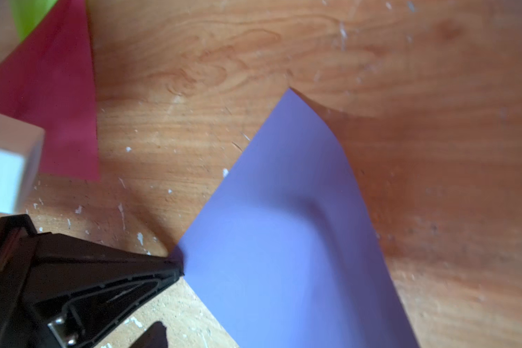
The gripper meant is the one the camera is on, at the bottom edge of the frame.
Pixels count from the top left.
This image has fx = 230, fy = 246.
The gripper's remaining advance to be level with the paper located at (284, 266) is 53 mm.
The side of the gripper that the paper located at (284, 266) is on is the right.
